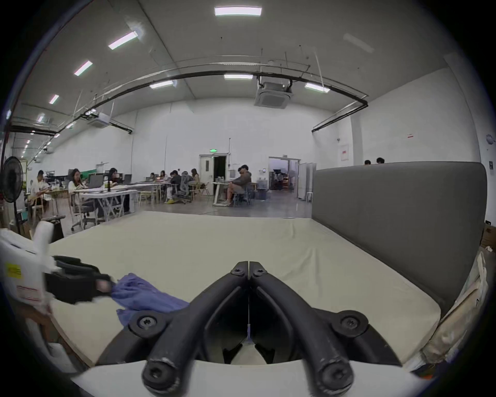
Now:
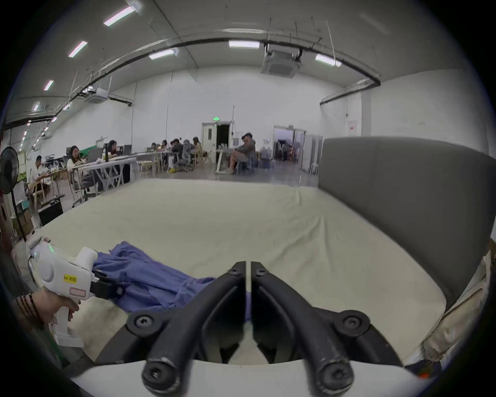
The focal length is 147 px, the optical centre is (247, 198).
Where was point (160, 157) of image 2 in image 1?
[159, 187]
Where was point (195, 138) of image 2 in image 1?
[193, 170]
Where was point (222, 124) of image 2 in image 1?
[219, 156]
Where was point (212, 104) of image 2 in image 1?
[209, 136]
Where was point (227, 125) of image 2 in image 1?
[224, 156]
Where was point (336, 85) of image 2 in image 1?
[326, 111]
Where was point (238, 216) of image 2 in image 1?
[235, 252]
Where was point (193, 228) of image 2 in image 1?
[194, 263]
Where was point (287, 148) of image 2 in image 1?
[282, 177]
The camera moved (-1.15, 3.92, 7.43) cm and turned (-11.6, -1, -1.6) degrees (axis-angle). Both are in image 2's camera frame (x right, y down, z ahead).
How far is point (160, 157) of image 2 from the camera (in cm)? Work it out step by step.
In image 1: (159, 187)
Lens distortion: too large to triangulate
Estimated depth ≈ 449.5 cm
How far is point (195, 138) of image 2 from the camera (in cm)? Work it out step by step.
In image 1: (193, 170)
Lens distortion: too large to triangulate
Estimated depth ≈ 530.7 cm
